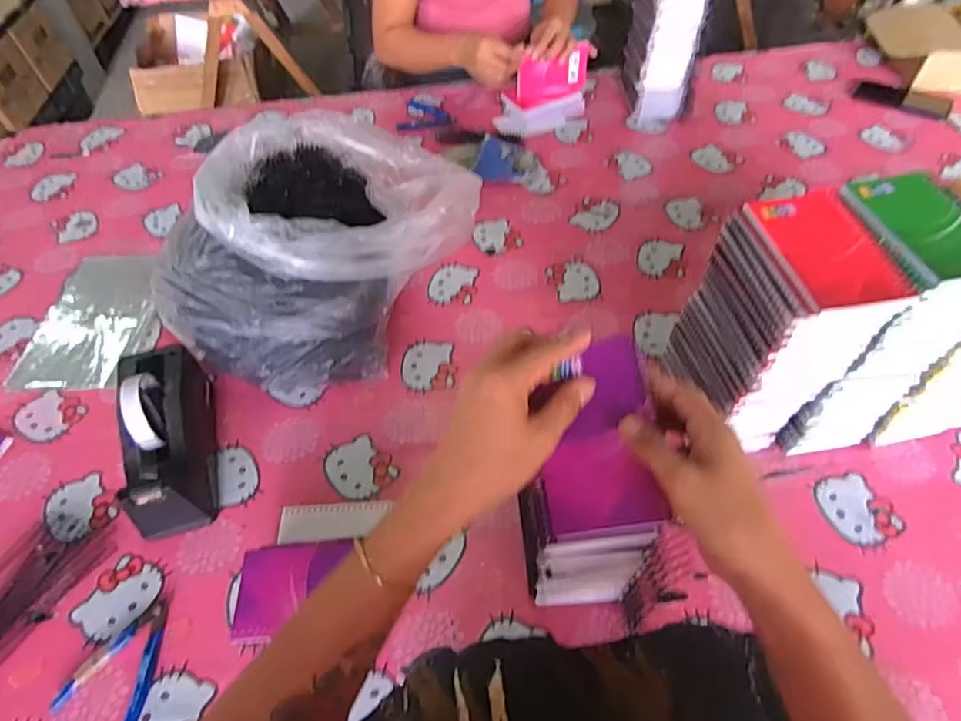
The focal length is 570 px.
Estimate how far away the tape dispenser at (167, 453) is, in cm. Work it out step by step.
Opposite edges: (163, 347), (169, 537)
Actual size ~ 21.4 cm
Apparent size = sqrt((169 - 163)**2 + (537 - 347)**2) = 190 px
Distance from the camera = focal length * actual size / apparent size = 570 * 21.4 / 190 = 64.2 cm
